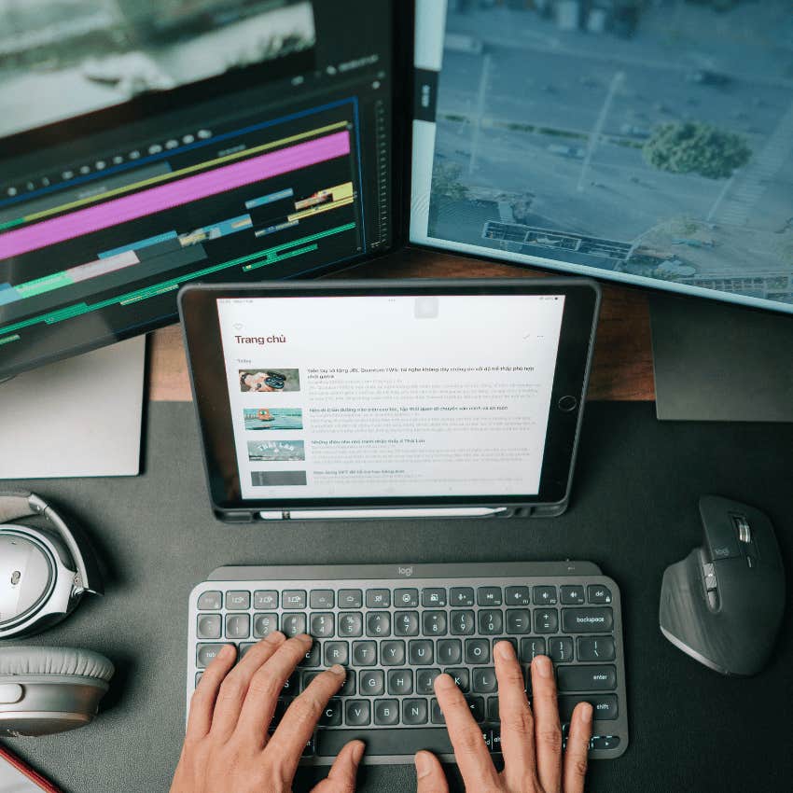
Could you tell me whether the computer mouse would fit into a gap 0.06 m wide? no
what depth is the computer mouse at It's 0.722 m away.
What would the wireless keyboard measure tip to tip? It comes to about 0.293 m.
What does the keyboard key at (386,741) measure lengthwise? Probably 0.088 m.
